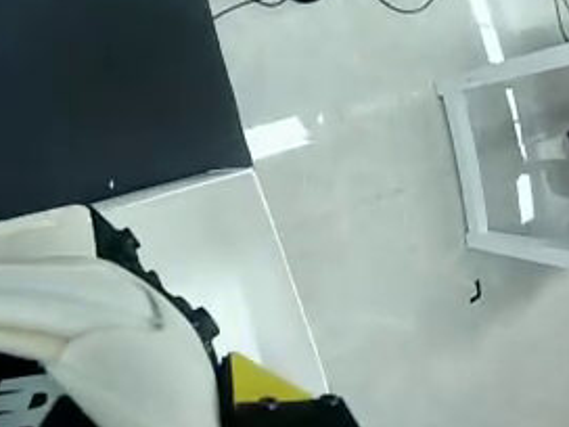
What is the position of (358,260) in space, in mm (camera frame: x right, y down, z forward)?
(226, 140, 1315)

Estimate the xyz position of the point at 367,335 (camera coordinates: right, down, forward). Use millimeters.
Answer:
(271, 383, 1350)

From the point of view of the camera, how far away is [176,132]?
14.29 inches

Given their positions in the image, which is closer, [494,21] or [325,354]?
[325,354]

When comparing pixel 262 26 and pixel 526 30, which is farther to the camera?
pixel 526 30

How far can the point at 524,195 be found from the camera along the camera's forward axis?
1.36 metres

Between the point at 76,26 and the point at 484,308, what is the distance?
1.59 meters

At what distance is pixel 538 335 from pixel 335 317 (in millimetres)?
1061

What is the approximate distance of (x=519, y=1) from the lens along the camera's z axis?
1.49 metres

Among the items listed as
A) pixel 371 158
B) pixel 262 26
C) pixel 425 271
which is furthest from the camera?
pixel 425 271

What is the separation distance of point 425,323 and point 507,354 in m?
0.52

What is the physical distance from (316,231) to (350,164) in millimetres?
218

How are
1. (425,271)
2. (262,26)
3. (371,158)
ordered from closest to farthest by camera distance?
(262,26) → (371,158) → (425,271)

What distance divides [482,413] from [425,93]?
4.207ft

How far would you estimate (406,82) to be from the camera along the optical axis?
1.32 meters

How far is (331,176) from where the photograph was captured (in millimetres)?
1263

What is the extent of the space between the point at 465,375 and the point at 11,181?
1652mm

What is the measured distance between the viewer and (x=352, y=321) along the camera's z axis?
132.7 cm

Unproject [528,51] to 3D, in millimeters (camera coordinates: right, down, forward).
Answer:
(1022, -626, 1510)

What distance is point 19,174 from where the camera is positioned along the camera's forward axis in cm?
32.3

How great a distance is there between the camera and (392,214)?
52.74 inches

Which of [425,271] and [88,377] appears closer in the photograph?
[88,377]

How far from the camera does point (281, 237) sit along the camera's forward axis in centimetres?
123.1
